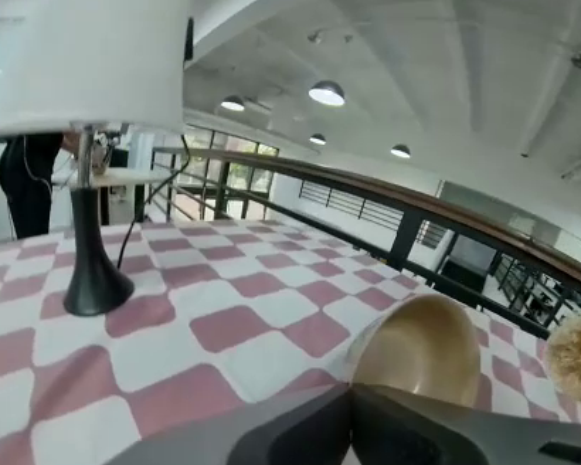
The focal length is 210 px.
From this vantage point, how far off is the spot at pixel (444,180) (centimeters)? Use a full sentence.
Along the camera's viewing axis, the spot at pixel (444,180) is 544.2 cm out.
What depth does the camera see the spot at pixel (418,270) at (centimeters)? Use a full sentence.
Along the camera's viewing axis, the spot at pixel (418,270) is 61.6 cm out.
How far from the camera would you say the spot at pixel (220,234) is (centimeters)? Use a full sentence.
The distance between the lens and the spot at pixel (220,234) is 55.0 cm.
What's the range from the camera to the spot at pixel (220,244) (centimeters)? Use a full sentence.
The distance from the camera to the spot at pixel (220,244) is 48.8 cm.
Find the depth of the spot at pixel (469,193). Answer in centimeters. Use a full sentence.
From the viewpoint of this photo, the spot at pixel (469,193) is 504.4 cm away.
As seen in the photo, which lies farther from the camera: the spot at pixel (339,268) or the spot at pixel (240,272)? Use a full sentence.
Between the spot at pixel (339,268) and the spot at pixel (240,272), the object deeper in the scene is the spot at pixel (339,268).
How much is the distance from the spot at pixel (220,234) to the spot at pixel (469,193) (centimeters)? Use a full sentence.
Going straight from the spot at pixel (220,234) to the spot at pixel (469,193) covers 712.3 cm.
